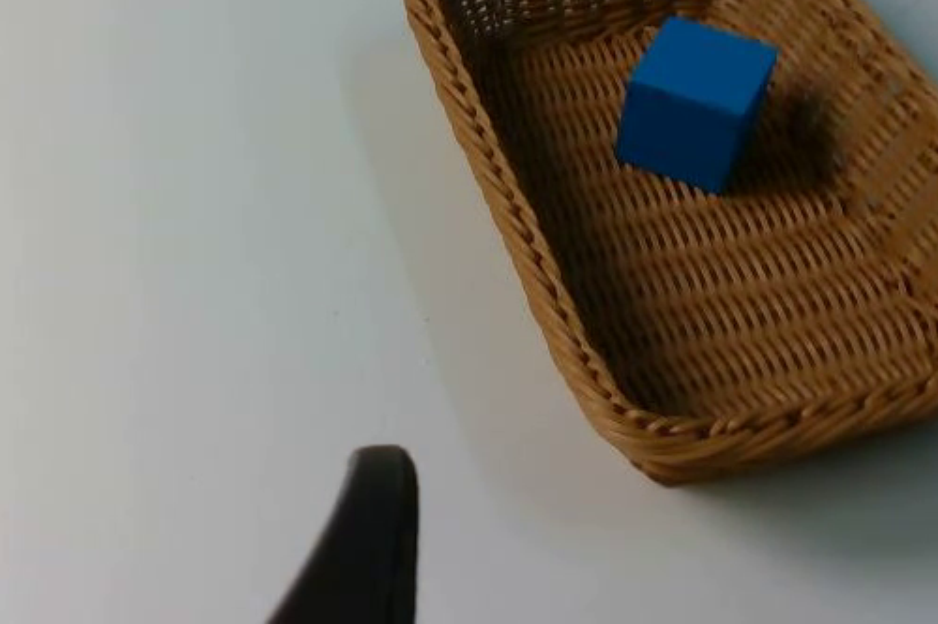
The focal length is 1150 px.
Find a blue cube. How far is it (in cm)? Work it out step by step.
Location: (696, 89)
Endpoints: (666, 174), (717, 31)
Span in the image = sqrt((717 - 666)^2 + (174 - 31)^2) = 152 px
Physical span: about 6.8 cm
Depth = focal length * physical span / span in the image = 1150 * 6.8 / 152 = 51.4 cm
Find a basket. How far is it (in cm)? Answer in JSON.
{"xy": [779, 319], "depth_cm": 48.1}
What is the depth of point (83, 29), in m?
0.64
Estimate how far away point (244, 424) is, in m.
0.46
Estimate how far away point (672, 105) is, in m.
0.50
